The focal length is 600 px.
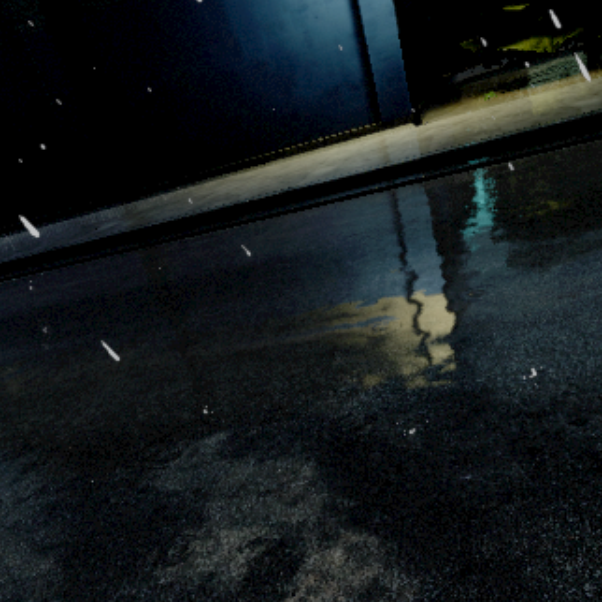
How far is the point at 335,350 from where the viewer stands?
4015 mm

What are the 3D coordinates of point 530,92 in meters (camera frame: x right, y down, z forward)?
(5.76, -5.08, 16.09)

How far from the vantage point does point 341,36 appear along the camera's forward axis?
18.1 meters

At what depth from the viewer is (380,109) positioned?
708 inches

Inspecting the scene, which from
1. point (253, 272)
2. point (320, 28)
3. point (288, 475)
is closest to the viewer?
point (288, 475)

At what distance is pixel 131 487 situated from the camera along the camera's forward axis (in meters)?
3.02

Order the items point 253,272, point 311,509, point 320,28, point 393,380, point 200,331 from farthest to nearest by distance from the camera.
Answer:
point 320,28 > point 253,272 > point 200,331 > point 393,380 > point 311,509

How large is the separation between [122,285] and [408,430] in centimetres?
605

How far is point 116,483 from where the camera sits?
3.09 m

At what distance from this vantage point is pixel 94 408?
4197mm

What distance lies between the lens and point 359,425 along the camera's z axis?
3.00 m

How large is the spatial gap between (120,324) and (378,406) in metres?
3.83

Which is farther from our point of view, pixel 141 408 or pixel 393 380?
pixel 141 408

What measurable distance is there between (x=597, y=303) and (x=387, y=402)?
1480 mm

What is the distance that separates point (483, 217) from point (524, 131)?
3.37 m

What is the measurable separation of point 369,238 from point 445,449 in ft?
14.3

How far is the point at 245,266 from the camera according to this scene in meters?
7.11

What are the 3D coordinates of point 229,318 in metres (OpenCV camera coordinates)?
(-0.64, 0.19, 5.35)

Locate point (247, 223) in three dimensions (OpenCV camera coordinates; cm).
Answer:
(-86, -117, 994)

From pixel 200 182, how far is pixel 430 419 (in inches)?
679

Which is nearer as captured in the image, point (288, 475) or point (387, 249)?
point (288, 475)

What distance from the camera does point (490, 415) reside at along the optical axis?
9.07ft

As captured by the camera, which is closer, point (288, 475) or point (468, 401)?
point (288, 475)
